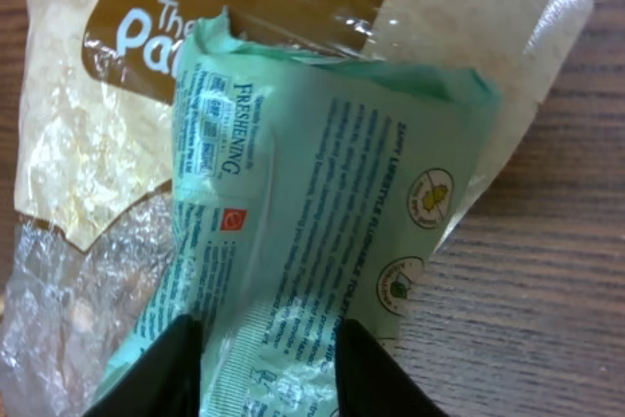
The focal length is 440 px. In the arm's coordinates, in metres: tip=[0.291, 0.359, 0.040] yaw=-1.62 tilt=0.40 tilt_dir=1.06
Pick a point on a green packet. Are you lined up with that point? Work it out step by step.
Green packet: pixel (329, 144)
Going straight down, the gripper lands at: (278, 340)
Offset right in the image ≈ 0.009 m
Offset up in the image ≈ 0.043 m
Image right, in the arm's axes = (cos(yaw), sin(yaw)) = (cos(-1.62), sin(-1.62)) = (-0.049, -0.999)
Image up, in the arm's axes = (-sin(yaw), cos(yaw)) = (0.999, -0.049)
Move = offset right * image right + offset up * image up = 0.009 * (-0.049, -0.999) + 0.043 * (0.999, -0.049) = (0.043, -0.011) m
Target = tip + move = (0.291, 0.359) + (0.043, -0.011) = (0.334, 0.348) m
Distance to move = sqrt(0.043^2 + (-0.011)^2) = 0.044 m
Lined up (within 0.02 m)? 0.044 >= 0.02, so no
